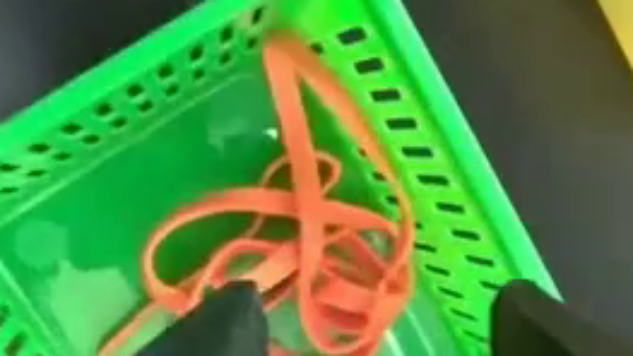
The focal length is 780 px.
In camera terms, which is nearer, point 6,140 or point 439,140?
point 6,140

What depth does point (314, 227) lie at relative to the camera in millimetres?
184

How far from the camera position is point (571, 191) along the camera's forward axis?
0.721ft

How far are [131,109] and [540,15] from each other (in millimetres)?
116

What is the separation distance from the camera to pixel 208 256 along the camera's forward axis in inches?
7.66

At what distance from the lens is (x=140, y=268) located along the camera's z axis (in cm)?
19.2

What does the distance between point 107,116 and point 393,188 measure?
0.067 metres

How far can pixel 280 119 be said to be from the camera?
7.03 inches

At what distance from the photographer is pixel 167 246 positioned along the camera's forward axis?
19.2 cm

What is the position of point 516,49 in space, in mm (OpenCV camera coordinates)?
(54, -35, 212)

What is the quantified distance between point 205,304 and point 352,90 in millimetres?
87

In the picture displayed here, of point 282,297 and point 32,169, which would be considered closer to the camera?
point 32,169

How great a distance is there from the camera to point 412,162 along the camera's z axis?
0.549 feet

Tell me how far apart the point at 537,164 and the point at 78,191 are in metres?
0.122

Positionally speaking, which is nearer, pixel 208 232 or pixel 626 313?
pixel 208 232

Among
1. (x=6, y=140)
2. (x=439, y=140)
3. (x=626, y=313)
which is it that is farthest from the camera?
(x=626, y=313)

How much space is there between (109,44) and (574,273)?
0.141 meters

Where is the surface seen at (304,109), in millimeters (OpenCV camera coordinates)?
(-3, -17, 193)

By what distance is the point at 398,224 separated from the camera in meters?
0.185

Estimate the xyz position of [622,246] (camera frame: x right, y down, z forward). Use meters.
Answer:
(0.088, 0.020, 0.225)

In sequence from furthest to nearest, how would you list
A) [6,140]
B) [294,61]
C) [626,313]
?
[626,313] > [294,61] > [6,140]

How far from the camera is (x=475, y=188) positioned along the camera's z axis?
0.152 m

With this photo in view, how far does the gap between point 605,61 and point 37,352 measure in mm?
167
